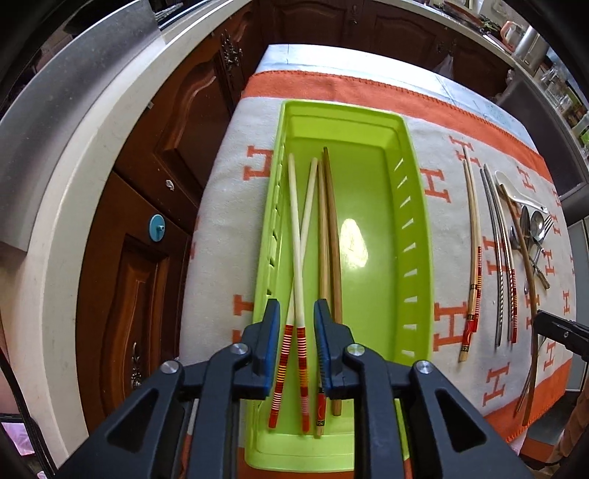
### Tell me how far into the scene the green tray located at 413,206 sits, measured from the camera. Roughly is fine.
approximately 0.16 meters

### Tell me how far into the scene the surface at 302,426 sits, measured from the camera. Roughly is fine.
approximately 0.14 meters

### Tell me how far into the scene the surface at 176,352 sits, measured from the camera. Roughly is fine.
approximately 0.32 meters

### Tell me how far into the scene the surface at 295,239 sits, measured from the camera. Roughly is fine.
approximately 0.18 meters

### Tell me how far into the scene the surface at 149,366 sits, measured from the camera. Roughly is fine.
approximately 0.24 meters

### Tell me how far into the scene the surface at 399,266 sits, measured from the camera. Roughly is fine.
approximately 0.17 meters

